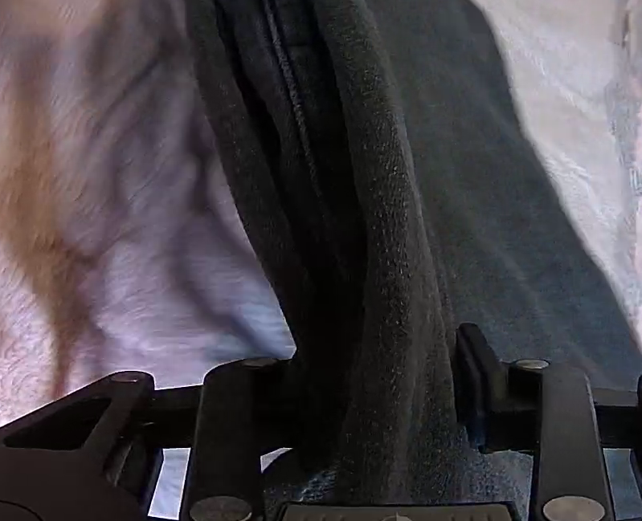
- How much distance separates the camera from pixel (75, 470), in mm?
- 64 millimeters
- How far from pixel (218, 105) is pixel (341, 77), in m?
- 0.027 meters
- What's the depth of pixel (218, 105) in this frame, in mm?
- 120 millimeters
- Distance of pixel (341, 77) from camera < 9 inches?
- yes
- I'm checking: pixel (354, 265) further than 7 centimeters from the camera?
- yes
